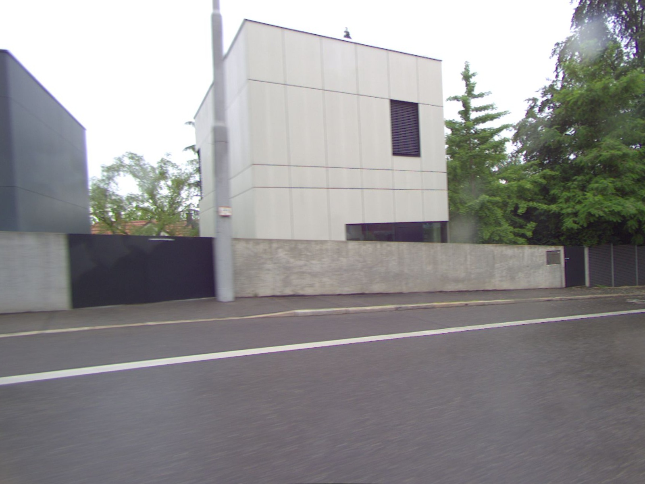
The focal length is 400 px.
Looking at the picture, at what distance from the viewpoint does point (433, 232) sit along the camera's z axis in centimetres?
3618

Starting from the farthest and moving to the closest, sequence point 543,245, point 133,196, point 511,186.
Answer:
point 133,196 → point 511,186 → point 543,245

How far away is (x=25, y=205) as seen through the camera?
1063 cm

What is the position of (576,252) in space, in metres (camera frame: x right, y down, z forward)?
(9.63, 0.38, 14.68)

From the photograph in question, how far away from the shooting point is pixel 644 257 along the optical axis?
16.9 meters

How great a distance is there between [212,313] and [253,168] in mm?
4327

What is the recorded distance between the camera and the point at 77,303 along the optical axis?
304 inches

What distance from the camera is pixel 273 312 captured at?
25.3 feet

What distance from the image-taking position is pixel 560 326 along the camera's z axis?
23.8 feet

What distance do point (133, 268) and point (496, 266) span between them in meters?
10.7

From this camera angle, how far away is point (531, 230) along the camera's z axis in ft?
55.9

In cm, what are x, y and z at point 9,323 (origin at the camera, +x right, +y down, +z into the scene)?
(-525, 131, 687)

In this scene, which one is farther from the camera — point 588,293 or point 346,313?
point 588,293

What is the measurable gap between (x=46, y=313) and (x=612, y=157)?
56.1 feet

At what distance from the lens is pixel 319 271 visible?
1005 cm

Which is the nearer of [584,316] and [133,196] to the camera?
[584,316]

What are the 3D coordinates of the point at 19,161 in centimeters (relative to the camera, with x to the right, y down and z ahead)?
(-782, -200, 1060)

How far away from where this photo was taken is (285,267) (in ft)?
31.7

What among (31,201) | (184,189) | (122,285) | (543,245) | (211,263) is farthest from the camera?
(184,189)

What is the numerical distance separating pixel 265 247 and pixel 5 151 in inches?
266

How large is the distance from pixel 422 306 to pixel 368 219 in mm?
4112

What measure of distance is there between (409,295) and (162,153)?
22723mm

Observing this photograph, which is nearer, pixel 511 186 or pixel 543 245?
pixel 543 245
